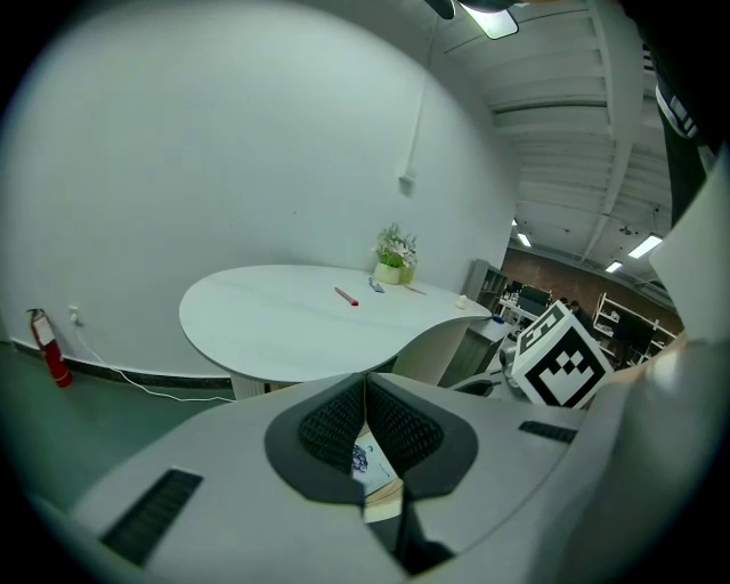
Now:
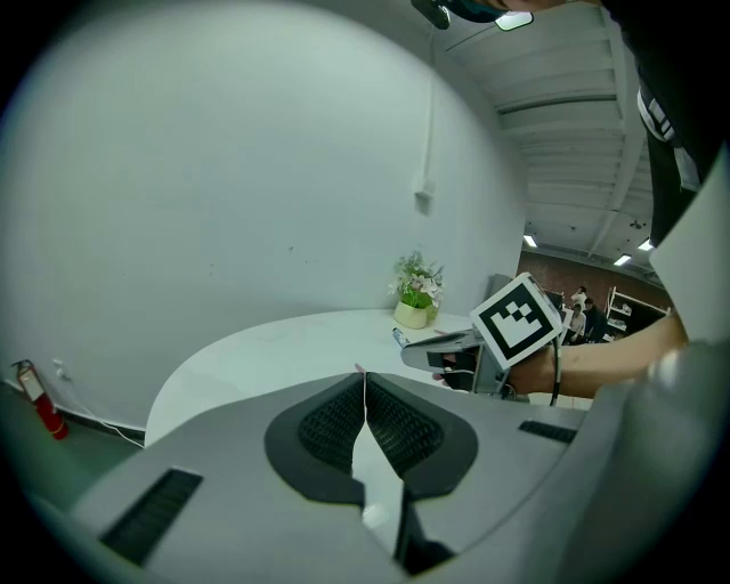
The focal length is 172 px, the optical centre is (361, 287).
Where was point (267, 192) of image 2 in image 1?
[280, 167]
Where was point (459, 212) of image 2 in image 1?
[441, 198]
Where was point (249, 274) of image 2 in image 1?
[261, 228]
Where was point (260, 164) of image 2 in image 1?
[277, 147]
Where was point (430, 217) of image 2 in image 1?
[413, 199]
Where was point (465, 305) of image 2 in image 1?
[447, 282]
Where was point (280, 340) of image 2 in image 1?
[281, 272]
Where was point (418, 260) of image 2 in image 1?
[395, 230]
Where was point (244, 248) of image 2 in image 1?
[260, 207]
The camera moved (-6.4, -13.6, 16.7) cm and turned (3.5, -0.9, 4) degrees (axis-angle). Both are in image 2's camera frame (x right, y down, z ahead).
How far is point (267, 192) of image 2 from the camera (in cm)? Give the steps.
In image 1: (280, 167)
Lens distortion: too large to triangulate
Estimated depth ≈ 45.3 cm
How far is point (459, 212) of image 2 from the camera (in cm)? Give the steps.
In image 1: (441, 198)
Lens distortion: too large to triangulate
Estimated depth ≈ 89.9 cm
